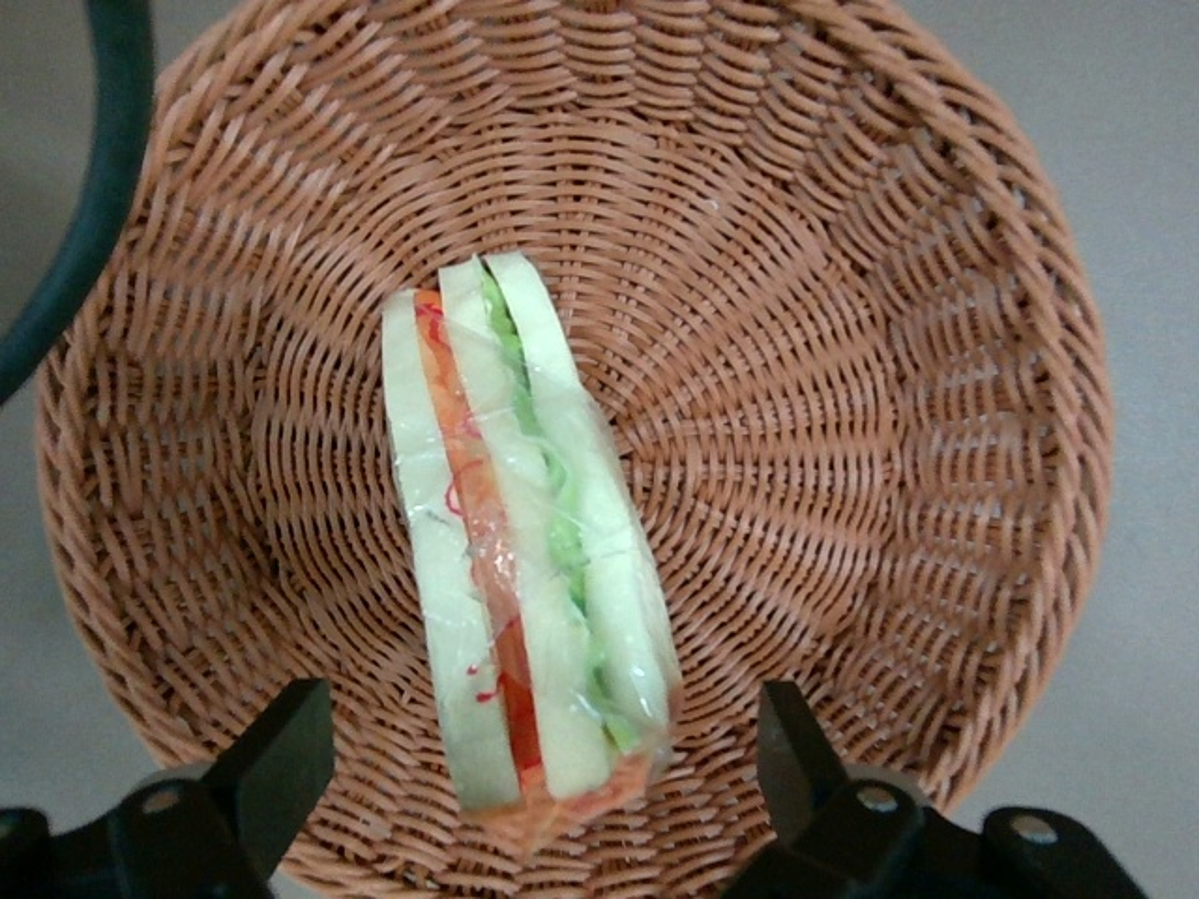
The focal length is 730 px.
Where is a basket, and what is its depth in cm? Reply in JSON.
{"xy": [881, 338], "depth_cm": 22.9}
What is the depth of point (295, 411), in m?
0.239
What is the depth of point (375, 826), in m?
0.229
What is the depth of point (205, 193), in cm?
20.3
